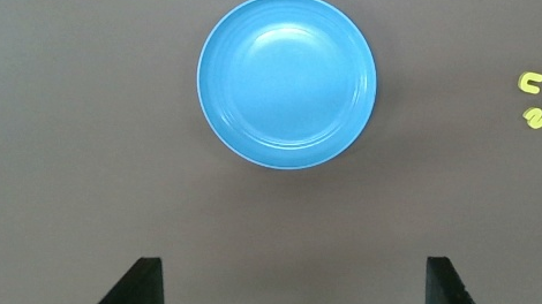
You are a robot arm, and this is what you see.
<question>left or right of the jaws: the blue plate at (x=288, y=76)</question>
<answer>left</answer>
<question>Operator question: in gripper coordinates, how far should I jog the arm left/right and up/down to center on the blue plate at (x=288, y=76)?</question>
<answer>3.1 centimeters left, 5.7 centimeters up</answer>
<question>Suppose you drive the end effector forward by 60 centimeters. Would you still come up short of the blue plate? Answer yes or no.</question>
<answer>No</answer>
